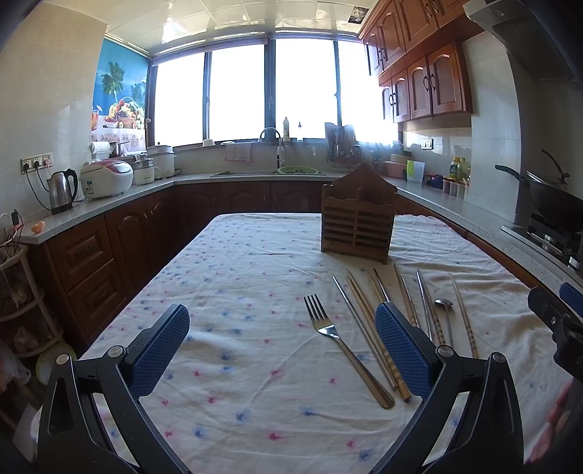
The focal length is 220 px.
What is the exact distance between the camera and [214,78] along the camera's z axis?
5.906ft

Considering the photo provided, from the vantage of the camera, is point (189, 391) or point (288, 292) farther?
point (288, 292)

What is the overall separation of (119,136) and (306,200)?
1770 mm

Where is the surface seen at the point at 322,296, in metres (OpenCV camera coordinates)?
(0.060, 0.082, 0.316)

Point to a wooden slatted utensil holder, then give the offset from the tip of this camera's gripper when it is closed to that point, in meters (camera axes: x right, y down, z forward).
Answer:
(357, 219), offset (0.146, -0.073, 0.278)

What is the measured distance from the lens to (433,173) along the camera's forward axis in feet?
4.60

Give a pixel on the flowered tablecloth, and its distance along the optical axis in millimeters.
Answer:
(237, 292), 327 millimeters

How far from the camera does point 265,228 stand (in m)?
0.60

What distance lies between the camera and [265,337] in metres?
0.24

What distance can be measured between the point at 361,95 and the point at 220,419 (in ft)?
7.95

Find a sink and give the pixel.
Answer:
(270, 172)

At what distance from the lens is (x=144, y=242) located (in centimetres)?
115.6

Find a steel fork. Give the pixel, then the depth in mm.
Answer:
(343, 350), 218 mm

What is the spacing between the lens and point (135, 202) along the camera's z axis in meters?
1.06

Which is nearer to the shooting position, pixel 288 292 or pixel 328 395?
pixel 328 395

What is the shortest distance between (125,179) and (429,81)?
186.3 centimetres

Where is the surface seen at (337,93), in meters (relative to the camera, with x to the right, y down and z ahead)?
(0.545, -1.399, 1.791)

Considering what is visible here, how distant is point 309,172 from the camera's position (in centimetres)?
161.4

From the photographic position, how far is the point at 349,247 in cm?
43.4

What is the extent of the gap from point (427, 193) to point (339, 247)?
84.3 cm

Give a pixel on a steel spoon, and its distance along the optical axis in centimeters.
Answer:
(446, 305), 26.2 centimeters

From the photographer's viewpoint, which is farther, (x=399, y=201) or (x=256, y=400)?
(x=399, y=201)

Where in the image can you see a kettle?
(64,190)
